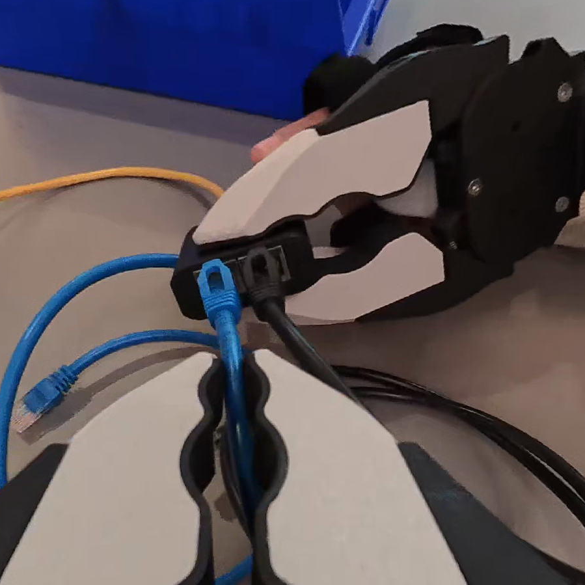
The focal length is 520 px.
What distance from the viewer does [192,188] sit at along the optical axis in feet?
1.162

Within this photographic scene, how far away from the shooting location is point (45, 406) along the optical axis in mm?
243

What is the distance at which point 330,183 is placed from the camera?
20.0 cm

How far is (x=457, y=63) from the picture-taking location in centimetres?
20.4

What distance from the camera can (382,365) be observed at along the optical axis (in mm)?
278

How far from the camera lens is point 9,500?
0.240 feet
